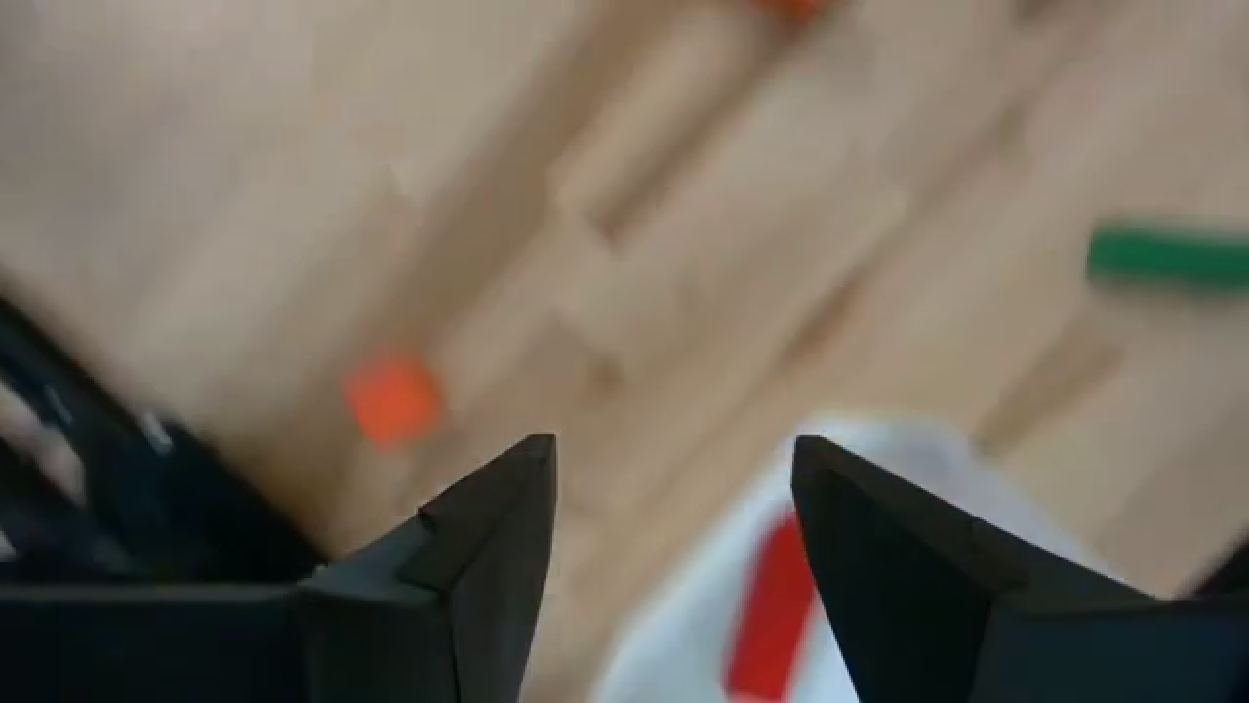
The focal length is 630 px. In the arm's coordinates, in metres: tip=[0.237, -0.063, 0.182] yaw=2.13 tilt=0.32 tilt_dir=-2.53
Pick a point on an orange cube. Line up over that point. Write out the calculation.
Orange cube: at (395, 397)
Going straight down, the gripper lands at: (659, 385)
Gap right in the image ≈ -0.130 m
Gap up in the image ≈ -0.006 m
Image right, in the arm's axes = (cos(yaw), sin(yaw)) = (cos(2.13), sin(2.13)) = (-0.531, 0.848)
Image up, in the arm's axes = (-sin(yaw), cos(yaw)) = (-0.848, -0.531)
Move = gap right * image right + gap up * image up = -0.130 * (-0.531, 0.848) + (-0.006) * (-0.848, -0.531) = (0.074, -0.107) m
New position = tip + move = (0.237, -0.063) + (0.074, -0.107) = (0.311, -0.170) m
Length of the move = sqrt(0.074^2 + (-0.107)^2) = 0.130 m
Lined up before moving (within 0.02 m)? 0.130 >= 0.02, so no
